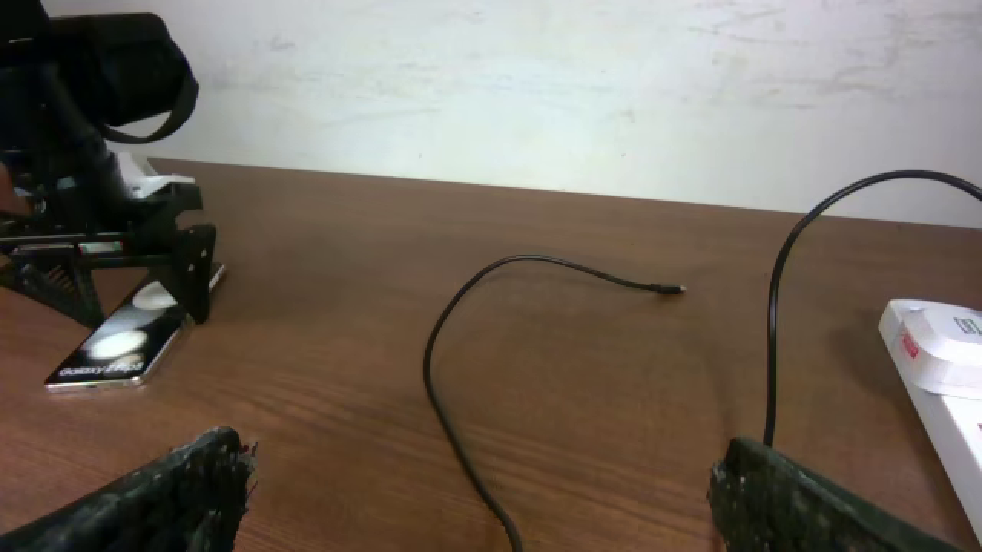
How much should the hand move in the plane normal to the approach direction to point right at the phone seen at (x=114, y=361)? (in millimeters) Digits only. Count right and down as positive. (-284, 143)
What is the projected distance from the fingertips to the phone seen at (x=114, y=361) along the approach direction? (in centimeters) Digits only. 23.9
